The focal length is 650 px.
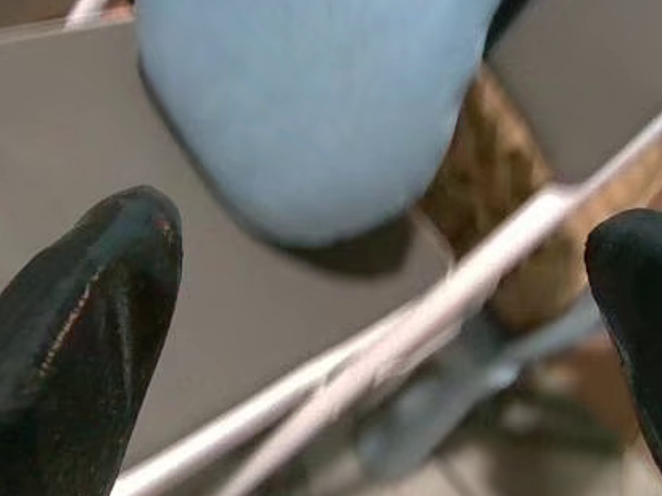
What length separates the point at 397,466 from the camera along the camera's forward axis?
2.618ft

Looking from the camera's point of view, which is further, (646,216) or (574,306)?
(574,306)

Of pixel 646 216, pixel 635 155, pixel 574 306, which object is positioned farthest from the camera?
pixel 574 306

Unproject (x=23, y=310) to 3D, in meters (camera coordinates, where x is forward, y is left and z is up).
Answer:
(0.067, 0.031, -0.006)

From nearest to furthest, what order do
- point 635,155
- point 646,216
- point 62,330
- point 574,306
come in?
1. point 62,330
2. point 646,216
3. point 635,155
4. point 574,306

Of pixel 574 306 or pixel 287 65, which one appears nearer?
pixel 287 65

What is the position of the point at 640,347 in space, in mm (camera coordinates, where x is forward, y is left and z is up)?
(90, -42, -13)

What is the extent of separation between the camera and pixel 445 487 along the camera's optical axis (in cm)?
85.0

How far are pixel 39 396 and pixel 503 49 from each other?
361 millimetres

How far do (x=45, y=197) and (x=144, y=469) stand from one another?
0.196 metres

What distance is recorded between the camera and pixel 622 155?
355 millimetres

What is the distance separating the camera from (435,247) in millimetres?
528

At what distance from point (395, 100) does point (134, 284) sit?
0.294 m

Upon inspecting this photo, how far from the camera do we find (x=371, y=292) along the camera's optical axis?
1.594 feet

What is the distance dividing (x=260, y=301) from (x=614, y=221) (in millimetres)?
364

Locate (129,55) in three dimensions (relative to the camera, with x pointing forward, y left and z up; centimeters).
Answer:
(54.6, 17.3, 16.6)

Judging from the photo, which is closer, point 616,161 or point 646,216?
point 646,216

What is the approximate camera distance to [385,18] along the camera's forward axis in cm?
34.3

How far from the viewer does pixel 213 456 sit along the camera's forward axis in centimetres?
40.6

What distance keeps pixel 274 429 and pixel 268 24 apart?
26.9 centimetres

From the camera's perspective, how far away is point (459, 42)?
33.9 centimetres

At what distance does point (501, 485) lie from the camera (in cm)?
86.2

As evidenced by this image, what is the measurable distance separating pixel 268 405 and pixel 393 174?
17.0 cm
